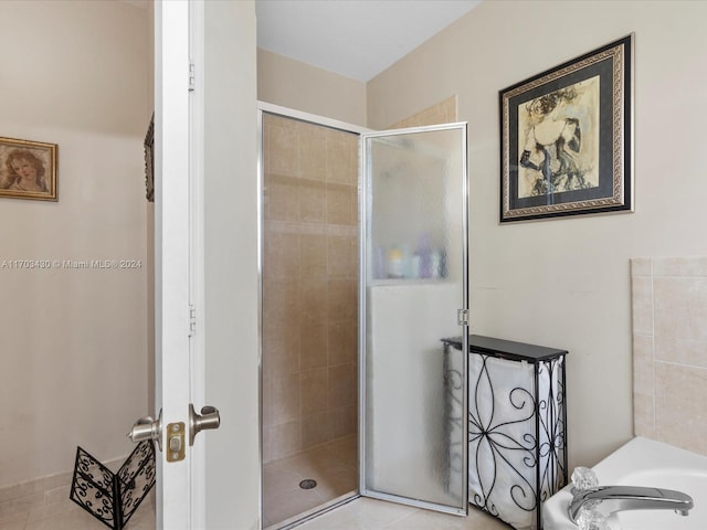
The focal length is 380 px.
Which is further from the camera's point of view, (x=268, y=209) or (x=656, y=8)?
(x=268, y=209)

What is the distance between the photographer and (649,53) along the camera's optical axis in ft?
4.63

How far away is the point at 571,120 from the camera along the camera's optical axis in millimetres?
1629

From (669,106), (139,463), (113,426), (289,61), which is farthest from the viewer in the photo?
(289,61)

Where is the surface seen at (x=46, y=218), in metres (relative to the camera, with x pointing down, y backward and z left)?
(-0.24, -1.96, 1.59)

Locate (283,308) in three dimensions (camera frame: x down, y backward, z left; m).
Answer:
(0.28, -2.45, 0.45)

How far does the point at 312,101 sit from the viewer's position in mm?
2641

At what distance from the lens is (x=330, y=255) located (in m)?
2.63

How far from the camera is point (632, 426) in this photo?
4.84ft

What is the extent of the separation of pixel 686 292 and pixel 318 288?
189 cm

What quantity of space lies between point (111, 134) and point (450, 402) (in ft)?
7.64

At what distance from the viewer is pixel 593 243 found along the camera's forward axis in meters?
1.58

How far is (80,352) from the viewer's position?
80.5 inches

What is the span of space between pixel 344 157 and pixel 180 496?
2.28 metres

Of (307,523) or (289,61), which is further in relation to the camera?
(289,61)

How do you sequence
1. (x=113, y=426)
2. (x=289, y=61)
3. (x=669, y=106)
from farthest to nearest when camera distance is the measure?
(x=289, y=61) → (x=113, y=426) → (x=669, y=106)

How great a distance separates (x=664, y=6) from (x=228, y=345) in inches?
76.7

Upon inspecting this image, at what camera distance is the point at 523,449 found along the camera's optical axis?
1595 millimetres

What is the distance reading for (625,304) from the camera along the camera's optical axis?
1.49 meters

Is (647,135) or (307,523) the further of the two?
(307,523)

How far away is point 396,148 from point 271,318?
1284 millimetres

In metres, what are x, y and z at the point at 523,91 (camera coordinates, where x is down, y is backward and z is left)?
(-0.84, -1.81, -0.81)

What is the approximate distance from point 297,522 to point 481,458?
0.92 metres
